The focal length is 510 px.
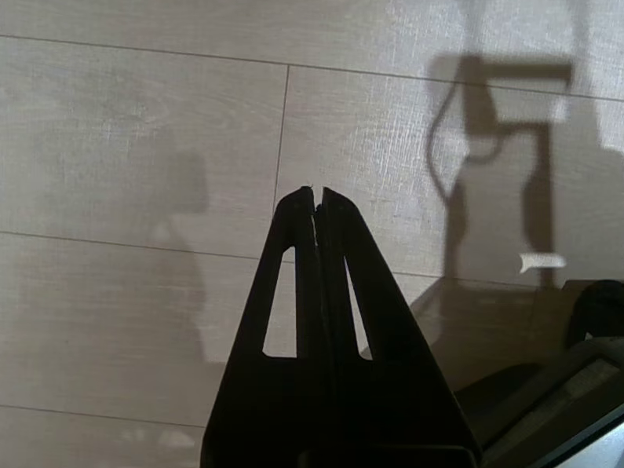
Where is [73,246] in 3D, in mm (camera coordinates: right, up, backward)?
(-248, -12, -510)

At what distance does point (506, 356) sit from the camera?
56.3 centimetres

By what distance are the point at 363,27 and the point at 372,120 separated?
88 millimetres

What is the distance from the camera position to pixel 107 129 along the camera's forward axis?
1.609ft

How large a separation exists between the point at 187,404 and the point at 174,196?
22.9 centimetres

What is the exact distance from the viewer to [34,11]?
0.47 metres

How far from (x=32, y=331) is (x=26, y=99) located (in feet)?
0.80

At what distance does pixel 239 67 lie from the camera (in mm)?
488

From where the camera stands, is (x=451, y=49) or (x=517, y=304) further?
(x=517, y=304)

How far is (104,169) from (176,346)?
20.1 centimetres

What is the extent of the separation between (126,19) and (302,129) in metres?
0.20

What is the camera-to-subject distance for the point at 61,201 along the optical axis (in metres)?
0.50

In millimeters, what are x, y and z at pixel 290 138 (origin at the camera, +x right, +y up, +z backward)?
(-22, 95, -504)

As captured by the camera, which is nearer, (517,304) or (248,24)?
(248,24)

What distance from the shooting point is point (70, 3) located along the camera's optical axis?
46.6 centimetres

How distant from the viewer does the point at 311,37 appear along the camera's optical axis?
48.7cm

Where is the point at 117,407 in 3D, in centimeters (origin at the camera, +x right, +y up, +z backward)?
(-21.5, -19.1, -54.6)

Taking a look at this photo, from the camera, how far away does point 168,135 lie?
1.626 feet

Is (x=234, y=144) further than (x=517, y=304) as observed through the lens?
No

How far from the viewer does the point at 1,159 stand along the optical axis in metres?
0.49

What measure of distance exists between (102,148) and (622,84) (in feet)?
1.69
